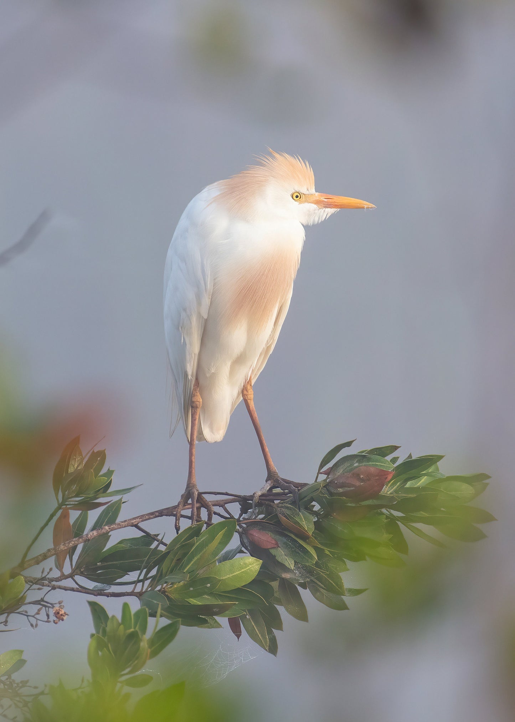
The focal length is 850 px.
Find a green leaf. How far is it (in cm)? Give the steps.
Pixel: (102, 540)
Edge pixels: (80, 568), (118, 499)
Apparent span = sqrt((118 - 80)^2 + (568 - 499)^2) = 79 px
Real span: about 5.9 cm
Depth = focal length * real span / apparent span = 850 * 5.9 / 79 = 63.5 cm
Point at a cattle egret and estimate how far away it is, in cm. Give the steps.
Pixel: (236, 295)
Edge pixels: (178, 529), (270, 151)
Apparent span = sqrt((270 - 178)^2 + (529 - 151)^2) = 389 px
Real span: about 41.9 cm
Depth = focal length * real span / apparent span = 850 * 41.9 / 389 = 91.6 cm
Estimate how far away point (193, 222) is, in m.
0.92
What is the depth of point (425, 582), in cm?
46.8
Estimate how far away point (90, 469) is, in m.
0.60
